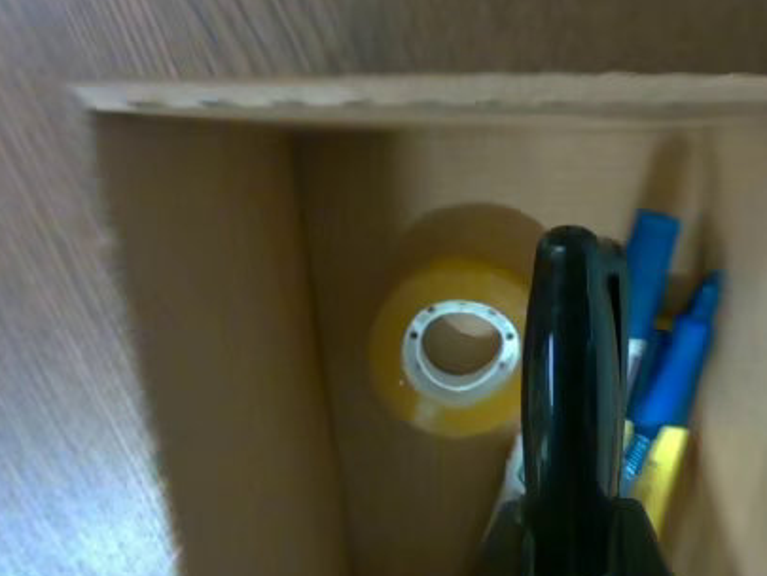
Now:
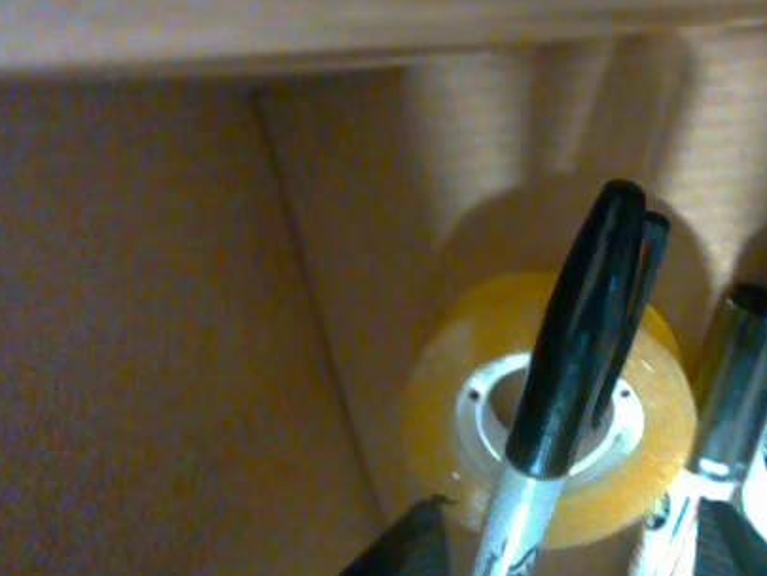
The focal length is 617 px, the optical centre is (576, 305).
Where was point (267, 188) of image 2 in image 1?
[293, 196]
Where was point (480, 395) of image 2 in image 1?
[417, 333]
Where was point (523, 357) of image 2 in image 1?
[448, 307]
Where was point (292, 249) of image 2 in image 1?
[302, 235]
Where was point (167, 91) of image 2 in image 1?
[261, 134]
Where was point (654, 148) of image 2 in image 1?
[532, 191]
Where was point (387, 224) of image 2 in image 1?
[366, 224]
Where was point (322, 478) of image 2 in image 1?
[308, 385]
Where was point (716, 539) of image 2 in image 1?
on the gripper
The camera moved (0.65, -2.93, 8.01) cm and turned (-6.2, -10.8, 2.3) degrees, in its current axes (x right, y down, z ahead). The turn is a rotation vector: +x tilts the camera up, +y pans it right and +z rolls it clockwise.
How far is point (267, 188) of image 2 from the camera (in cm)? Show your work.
In image 1: (293, 196)
Lens distortion: small
Corrected for the turn = (293, 196) rotated by (6.2, 10.8, -2.3) degrees = (414, 144)
Disparity in x = 414 - 267 = 147 px
Pixels from centre = 414 - 576 = -162 px
Depth = (focal length × move right - pixels from centre × move ahead) / disparity = (617 × 0.65 - (-162) × 8.01) / 147 = (401.05 - (-1297.62)) / 147 = 1698.67 / 147 = 11.6 cm
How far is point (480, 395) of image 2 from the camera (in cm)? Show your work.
In image 1: (417, 333)
Lens distortion: small
Corrected for the turn = (417, 333) rotated by (6.2, 10.8, -2.3) degrees = (537, 270)
Disparity in y = 270 - 395 = -125 px
Pixels from centre = 270 - 305 = -35 px
Depth = (focal length × move down - pixels from centre × move ahead) / disparity = (617 × (-2.93) - (-35) × 8.01) / (-125) = (-1807.81 - (-280.35)) / (-125) = -1527.46 / (-125) = 12.2 cm
